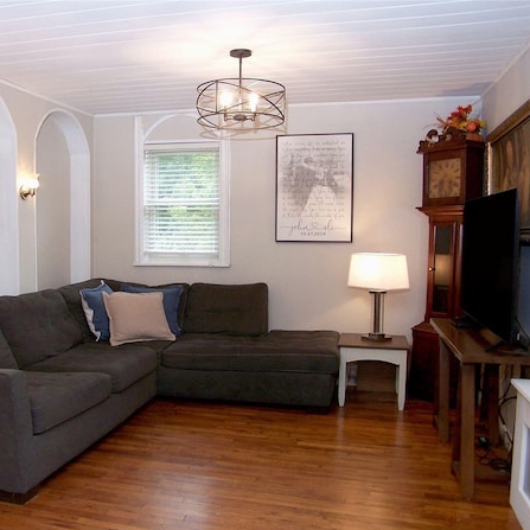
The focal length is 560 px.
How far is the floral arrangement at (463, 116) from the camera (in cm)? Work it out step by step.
Endpoints: (437, 123), (485, 123)
Actual size ≈ 34.9 cm
Size in pixels = 485 − 437 = 48 px
Distance = focal length × actual size ÷ size in pixels = 560 × 34.9 ÷ 48 = 407.2 cm
